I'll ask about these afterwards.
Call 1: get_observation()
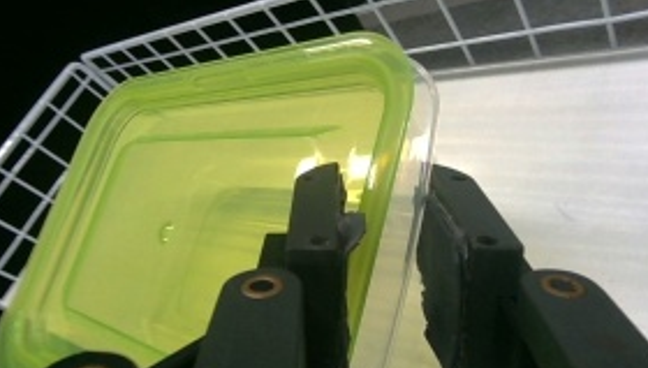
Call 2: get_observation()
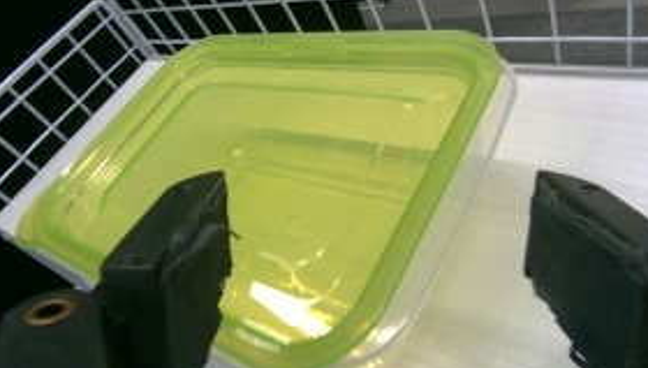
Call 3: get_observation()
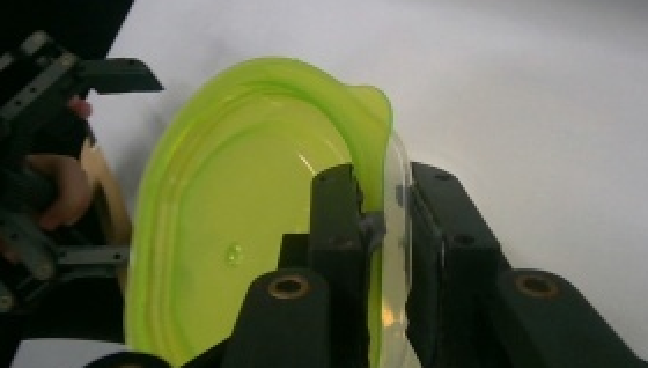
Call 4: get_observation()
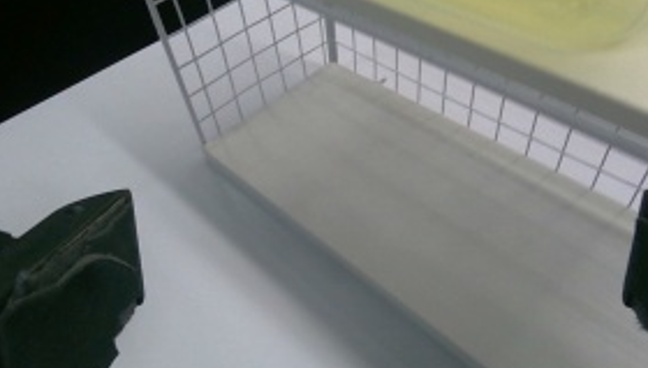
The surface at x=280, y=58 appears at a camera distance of 51.1cm.
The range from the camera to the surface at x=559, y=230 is 32.3cm.
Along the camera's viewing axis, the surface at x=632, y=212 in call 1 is 12.9cm out.
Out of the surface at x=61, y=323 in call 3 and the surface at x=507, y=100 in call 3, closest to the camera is the surface at x=507, y=100 in call 3.
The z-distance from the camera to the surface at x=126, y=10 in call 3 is 49.6cm.
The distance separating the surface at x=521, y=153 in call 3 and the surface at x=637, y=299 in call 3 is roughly 5.1cm.
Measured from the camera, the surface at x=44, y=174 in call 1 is 111.6cm away.
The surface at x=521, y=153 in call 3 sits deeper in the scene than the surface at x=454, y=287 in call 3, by 7.4cm.
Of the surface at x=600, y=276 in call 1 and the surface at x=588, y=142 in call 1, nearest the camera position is the surface at x=600, y=276 in call 1.
